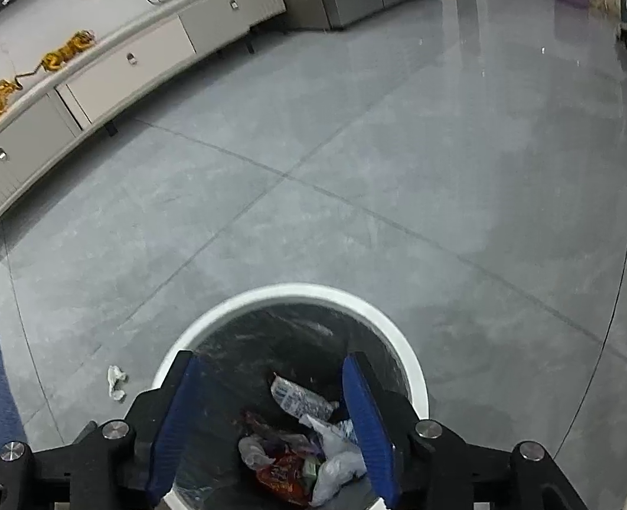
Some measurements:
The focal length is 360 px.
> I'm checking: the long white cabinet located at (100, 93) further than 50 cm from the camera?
yes
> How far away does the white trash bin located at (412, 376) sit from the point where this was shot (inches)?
Close to 11.0 in.
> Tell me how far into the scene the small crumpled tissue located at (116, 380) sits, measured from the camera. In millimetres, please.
The depth is 612 mm.
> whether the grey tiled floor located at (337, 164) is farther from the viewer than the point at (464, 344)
yes
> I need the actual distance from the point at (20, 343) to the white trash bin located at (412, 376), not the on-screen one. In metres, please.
Straight line: 0.997 m.
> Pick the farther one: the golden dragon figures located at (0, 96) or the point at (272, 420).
The golden dragon figures located at (0, 96).
